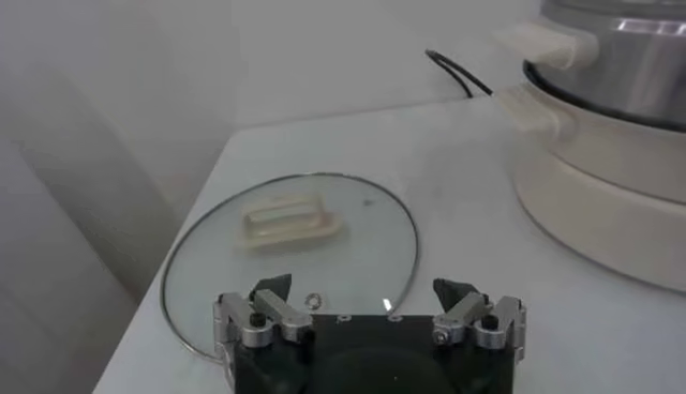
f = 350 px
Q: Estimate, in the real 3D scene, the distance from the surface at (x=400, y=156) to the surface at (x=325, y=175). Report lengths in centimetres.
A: Around 11.8 cm
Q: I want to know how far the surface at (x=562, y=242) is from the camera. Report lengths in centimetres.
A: Around 36.0 cm
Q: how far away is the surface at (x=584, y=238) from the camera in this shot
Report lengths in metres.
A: Around 0.325 m
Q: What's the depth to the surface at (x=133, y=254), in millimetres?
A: Around 856 mm
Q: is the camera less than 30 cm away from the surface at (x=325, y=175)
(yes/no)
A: No
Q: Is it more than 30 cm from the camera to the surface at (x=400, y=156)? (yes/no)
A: Yes
